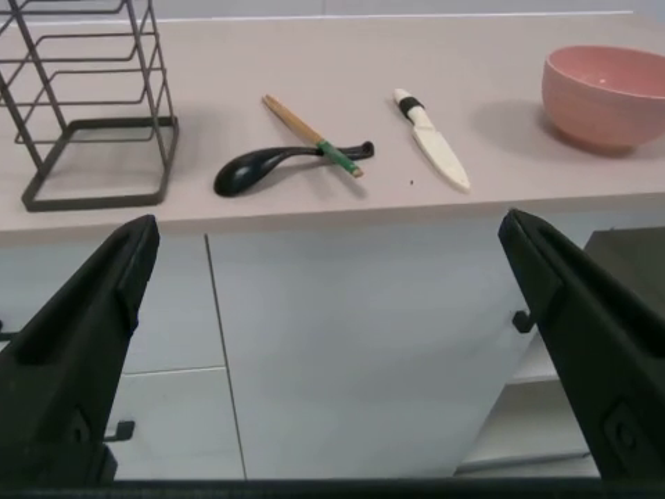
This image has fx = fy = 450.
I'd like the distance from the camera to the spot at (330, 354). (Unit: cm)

I'd estimate 54.2 cm.

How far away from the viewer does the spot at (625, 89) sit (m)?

The spot at (625, 89) sits about 0.541 m away.

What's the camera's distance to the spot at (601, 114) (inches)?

17.7 in, roughly.

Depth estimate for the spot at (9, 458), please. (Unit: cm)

That's 6.0 cm.

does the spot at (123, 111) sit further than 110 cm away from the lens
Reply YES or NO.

NO

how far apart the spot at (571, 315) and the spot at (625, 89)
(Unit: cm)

55.7 cm

